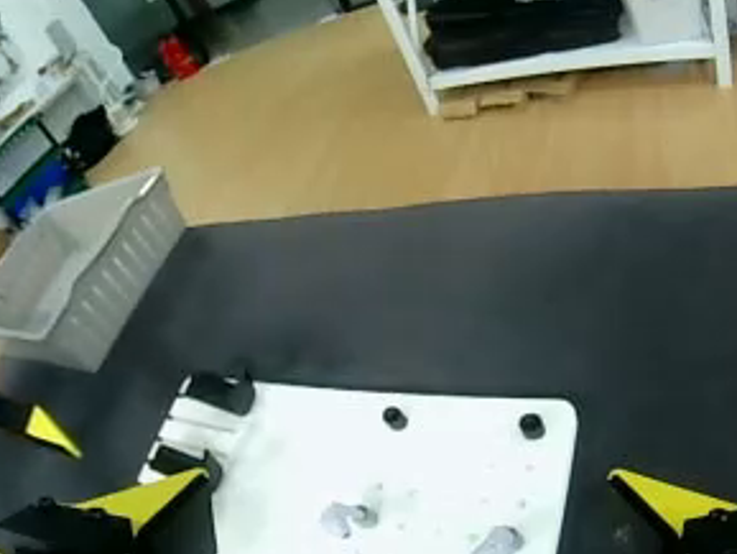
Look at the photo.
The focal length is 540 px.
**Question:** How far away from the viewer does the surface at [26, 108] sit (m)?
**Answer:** 3.53

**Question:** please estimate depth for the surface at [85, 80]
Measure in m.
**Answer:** 4.11

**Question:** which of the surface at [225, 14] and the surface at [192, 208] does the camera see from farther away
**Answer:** surface at [225, 14]

